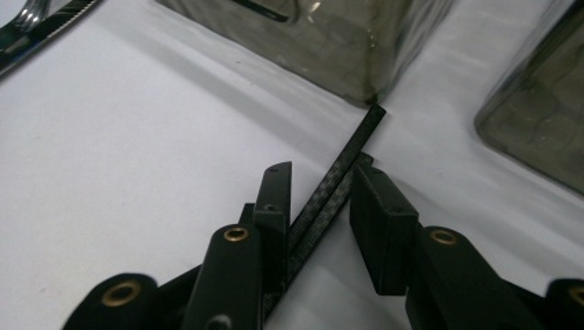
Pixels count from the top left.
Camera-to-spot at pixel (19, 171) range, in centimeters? 13.8 cm
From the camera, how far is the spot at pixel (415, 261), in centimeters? 6.8 cm
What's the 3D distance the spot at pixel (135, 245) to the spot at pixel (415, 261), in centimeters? 10.3 cm
